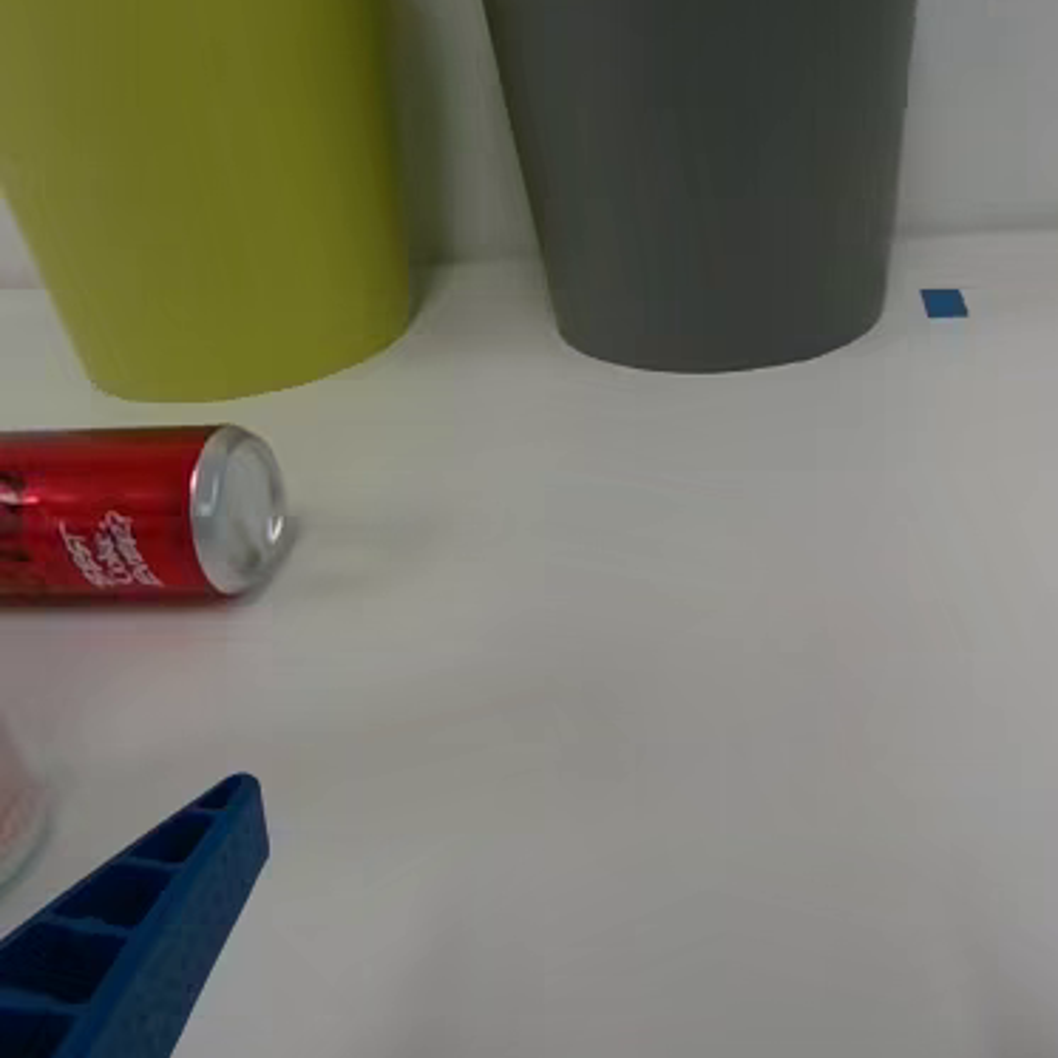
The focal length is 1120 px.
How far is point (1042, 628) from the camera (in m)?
0.31
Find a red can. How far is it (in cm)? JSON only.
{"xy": [140, 514], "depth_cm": 32.4}
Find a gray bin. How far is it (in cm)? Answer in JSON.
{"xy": [707, 49], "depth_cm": 40.4}
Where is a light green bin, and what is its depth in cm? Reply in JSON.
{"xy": [199, 72], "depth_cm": 41.8}
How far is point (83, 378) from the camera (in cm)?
52.2
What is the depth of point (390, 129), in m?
0.51
